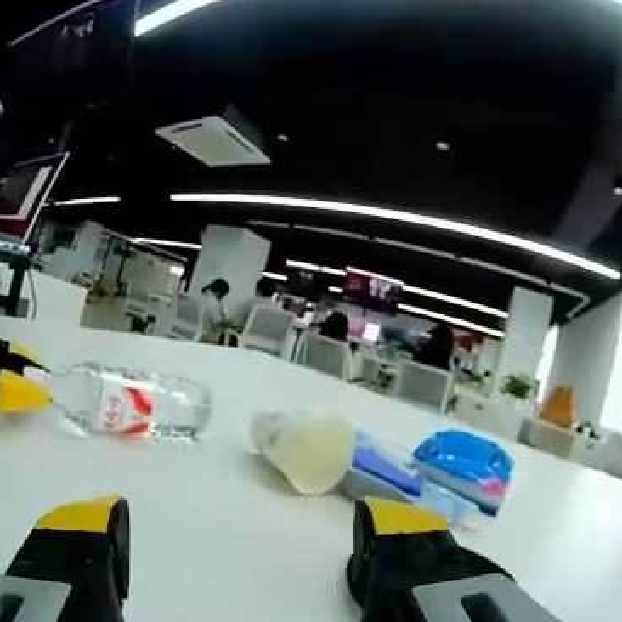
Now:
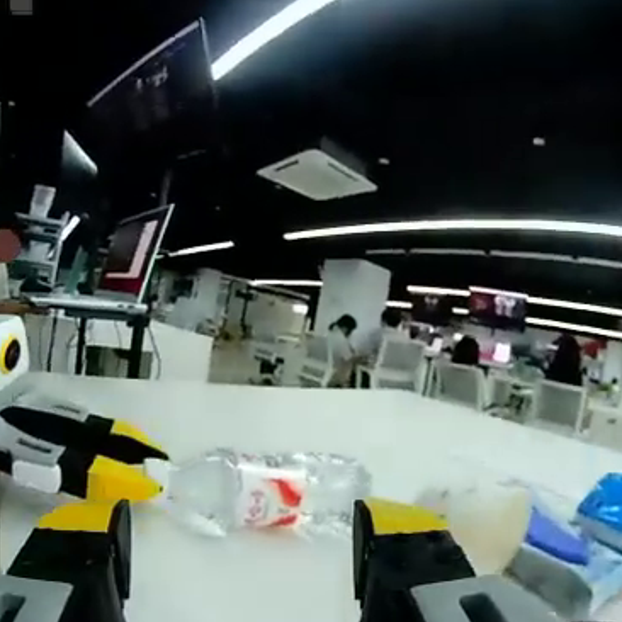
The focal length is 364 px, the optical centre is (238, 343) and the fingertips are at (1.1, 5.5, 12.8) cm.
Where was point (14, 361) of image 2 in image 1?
out of view
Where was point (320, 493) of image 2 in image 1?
[167, 406]
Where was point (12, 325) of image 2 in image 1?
out of view
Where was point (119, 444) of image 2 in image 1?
[17, 361]
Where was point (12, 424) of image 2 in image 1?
out of view
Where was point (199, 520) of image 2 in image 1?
[64, 422]
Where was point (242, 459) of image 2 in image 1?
[103, 370]
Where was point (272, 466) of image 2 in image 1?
[128, 378]
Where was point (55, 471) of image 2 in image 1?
out of view
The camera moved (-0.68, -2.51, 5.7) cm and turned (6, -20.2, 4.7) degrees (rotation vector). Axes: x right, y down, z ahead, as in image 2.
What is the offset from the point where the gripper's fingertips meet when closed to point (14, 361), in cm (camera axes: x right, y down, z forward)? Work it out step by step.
Same point in image 1: out of view, so can't triangulate
Depth ≈ 22.1 cm
Right of the camera ≈ -15.8 cm
Down from the camera ≈ 1.2 cm
From the fingertips = (right, down, depth) - fingertips = (-15.8, 1.2, 22.1) - (1.1, 5.5, 12.8) = (-16.9, -4.3, 9.3) cm
Between the fingers? no
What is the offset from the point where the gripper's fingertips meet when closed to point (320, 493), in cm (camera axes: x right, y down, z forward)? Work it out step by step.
Same point in image 1: (167, 406)
Lens distortion: too large to triangulate
Depth ≈ 26.7 cm
Right of the camera ≈ 6.5 cm
Down from the camera ≈ 11.9 cm
From the fingertips = (right, down, depth) - fingertips = (6.5, 11.9, 26.7) - (1.1, 5.5, 12.8) = (5.4, 6.4, 13.9) cm
Between the fingers? no
